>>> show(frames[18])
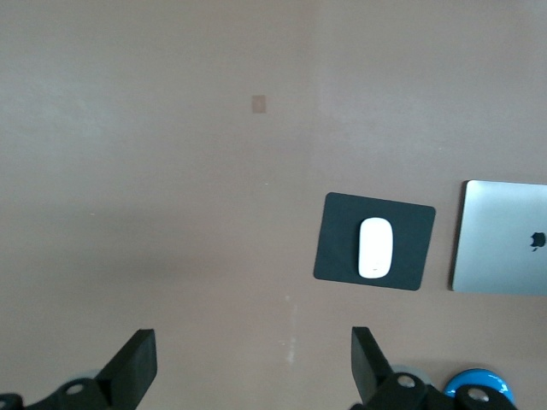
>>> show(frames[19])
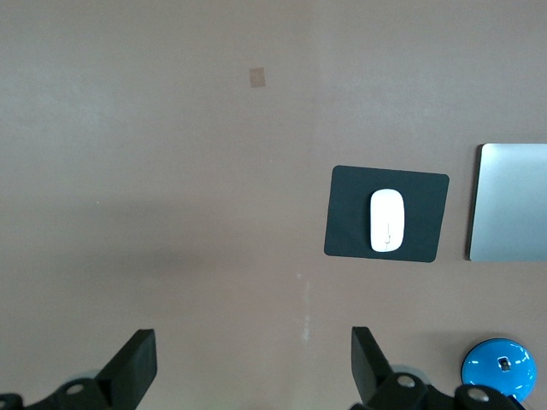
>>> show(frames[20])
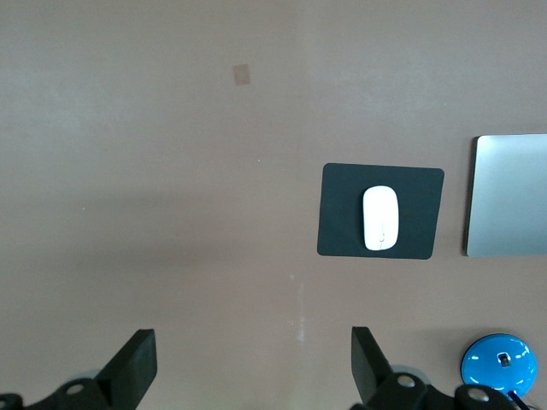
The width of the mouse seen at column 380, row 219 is 2.3 inches.
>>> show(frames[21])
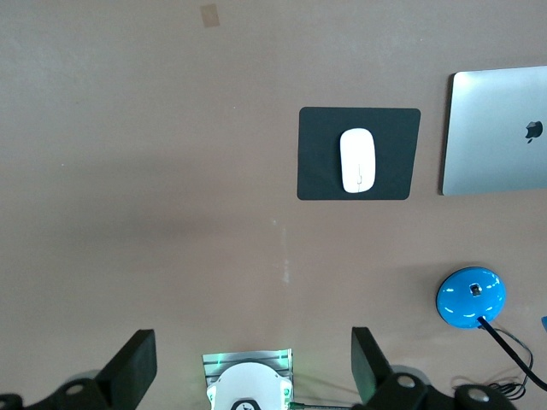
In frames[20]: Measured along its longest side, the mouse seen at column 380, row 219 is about 4.3 inches.
